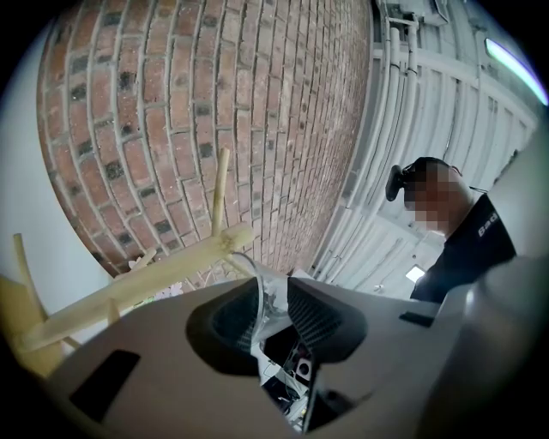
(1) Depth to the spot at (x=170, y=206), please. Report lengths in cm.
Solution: Around 30.0 cm.
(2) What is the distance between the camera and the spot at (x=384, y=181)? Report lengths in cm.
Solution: That's 106.0 cm.
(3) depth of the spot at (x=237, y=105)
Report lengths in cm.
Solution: The camera is 28.6 cm from the spot at (x=237, y=105).
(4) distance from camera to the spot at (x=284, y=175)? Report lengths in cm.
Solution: Roughly 58.2 cm.
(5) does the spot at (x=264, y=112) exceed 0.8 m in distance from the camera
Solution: No.
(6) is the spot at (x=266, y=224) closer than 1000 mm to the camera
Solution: Yes.
